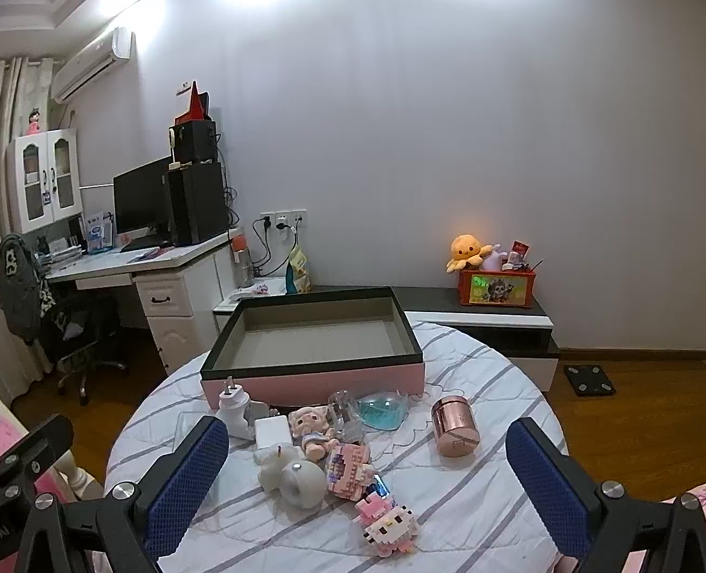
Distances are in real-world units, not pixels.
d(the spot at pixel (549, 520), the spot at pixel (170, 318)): 1.51 m
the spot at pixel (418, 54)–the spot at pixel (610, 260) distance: 1.38 m
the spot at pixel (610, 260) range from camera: 1.34 m
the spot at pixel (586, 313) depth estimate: 1.46 m
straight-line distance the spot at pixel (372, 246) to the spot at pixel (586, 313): 1.20 m
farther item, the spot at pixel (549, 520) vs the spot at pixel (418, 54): the spot at pixel (418, 54)
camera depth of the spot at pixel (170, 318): 1.30 m
